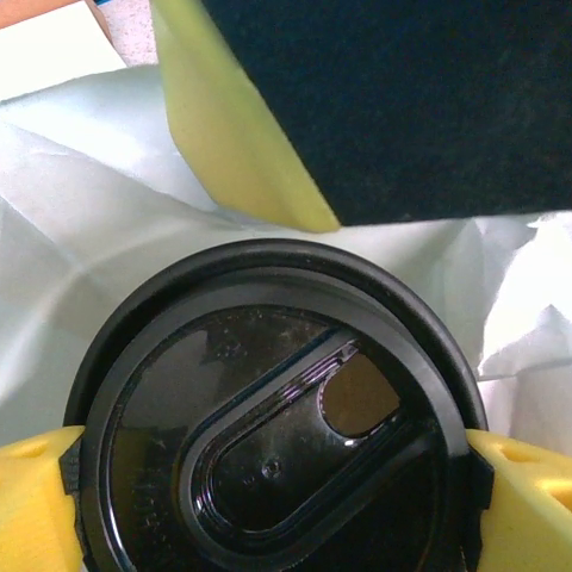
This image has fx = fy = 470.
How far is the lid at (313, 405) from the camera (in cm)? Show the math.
Real size ≈ 8.0 cm
Endpoints: (68, 405), (480, 405)
Apparent size = 480 - 68 = 412 px
Depth = focal length * real size / apparent size = 470 * 8.0 / 412 = 9.1 cm
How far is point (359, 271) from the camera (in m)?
0.09
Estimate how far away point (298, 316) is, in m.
0.09
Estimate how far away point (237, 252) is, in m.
0.09
